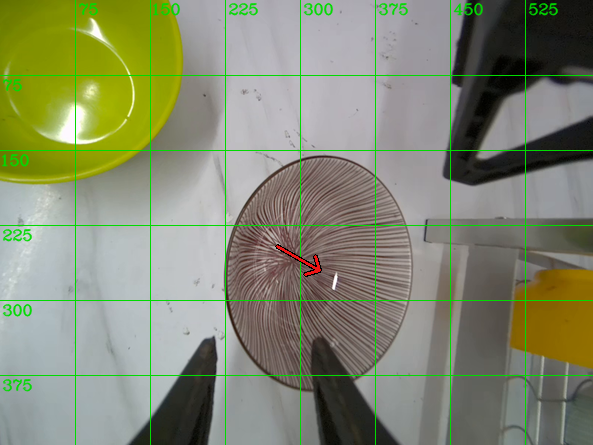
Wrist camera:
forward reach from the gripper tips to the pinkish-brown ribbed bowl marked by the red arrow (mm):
79
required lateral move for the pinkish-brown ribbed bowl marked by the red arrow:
right
